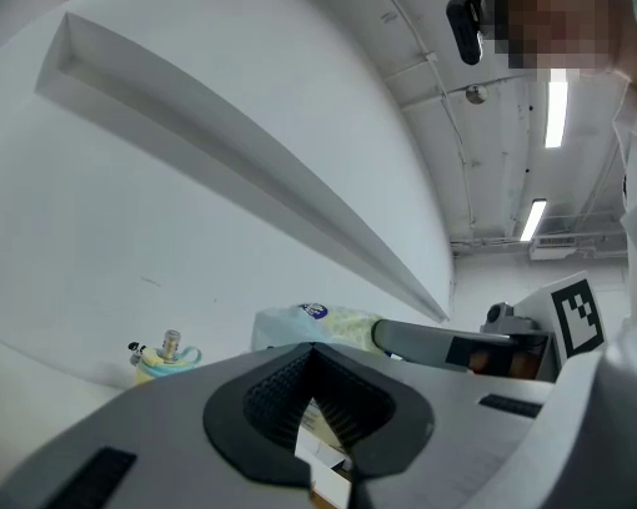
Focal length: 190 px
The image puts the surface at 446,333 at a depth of 10.8 cm.
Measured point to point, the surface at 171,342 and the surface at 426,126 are 253.2 cm apart.
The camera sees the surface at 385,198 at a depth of 94.0 cm.
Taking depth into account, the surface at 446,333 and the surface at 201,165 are 60.5 cm apart.
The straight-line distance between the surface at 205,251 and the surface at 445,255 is 332.5 cm.
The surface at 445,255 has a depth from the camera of 278.2 cm.
